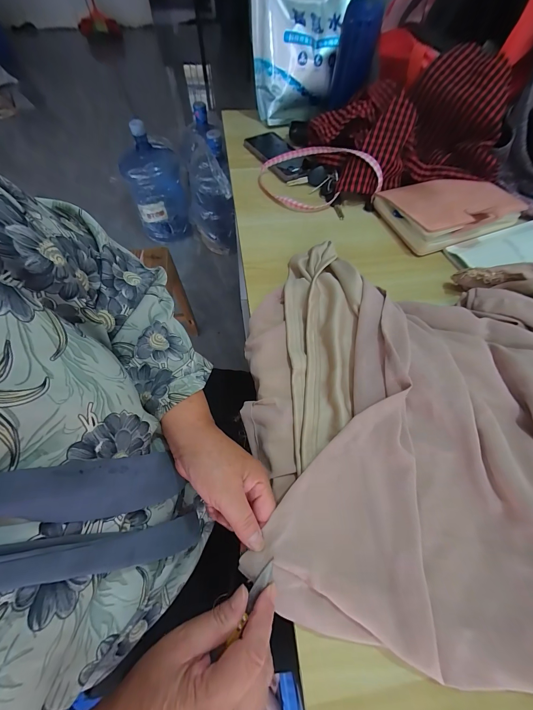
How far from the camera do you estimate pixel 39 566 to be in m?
0.15

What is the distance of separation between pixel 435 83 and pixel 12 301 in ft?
2.29

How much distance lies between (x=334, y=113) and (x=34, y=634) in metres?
0.76

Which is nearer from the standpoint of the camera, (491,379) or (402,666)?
(402,666)

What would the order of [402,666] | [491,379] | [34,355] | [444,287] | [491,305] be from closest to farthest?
[34,355] < [402,666] < [491,379] < [491,305] < [444,287]

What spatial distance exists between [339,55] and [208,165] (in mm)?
682

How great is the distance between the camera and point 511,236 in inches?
18.05

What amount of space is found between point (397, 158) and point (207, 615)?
65.5 centimetres

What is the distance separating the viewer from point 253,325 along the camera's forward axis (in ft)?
1.24

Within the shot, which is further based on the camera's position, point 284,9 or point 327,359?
point 284,9

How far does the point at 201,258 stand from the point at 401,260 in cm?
121.0

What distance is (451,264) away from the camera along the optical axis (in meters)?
0.45

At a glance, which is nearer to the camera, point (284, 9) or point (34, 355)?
point (34, 355)

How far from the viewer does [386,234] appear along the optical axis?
0.48 m

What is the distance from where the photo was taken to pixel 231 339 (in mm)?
1195

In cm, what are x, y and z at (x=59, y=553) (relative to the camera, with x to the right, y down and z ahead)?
(-11.9, 11.4, 15.7)

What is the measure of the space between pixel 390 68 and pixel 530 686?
2.782ft

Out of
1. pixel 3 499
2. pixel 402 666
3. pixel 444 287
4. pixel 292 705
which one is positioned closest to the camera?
pixel 3 499

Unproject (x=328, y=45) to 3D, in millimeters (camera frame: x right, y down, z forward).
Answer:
(123, -615, 544)

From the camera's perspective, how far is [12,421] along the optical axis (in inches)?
5.53

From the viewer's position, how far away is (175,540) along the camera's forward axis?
254 mm

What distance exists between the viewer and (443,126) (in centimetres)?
49.9

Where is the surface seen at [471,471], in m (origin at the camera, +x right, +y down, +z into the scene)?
(0.214, 0.122, 0.286)
